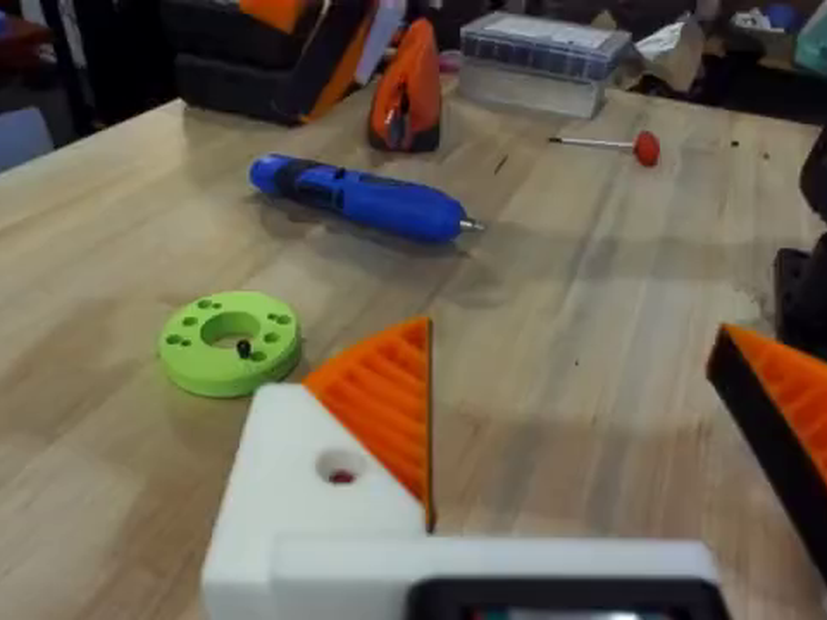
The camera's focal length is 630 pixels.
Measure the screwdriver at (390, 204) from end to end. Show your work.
Physical size: about 21.7 cm
Edges: (253, 164), (480, 230)
Size in the image = sqrt((480 - 253)^2 + (230 - 164)^2) = 236 px
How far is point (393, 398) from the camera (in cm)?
16.3
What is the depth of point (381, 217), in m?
0.53
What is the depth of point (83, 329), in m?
0.43
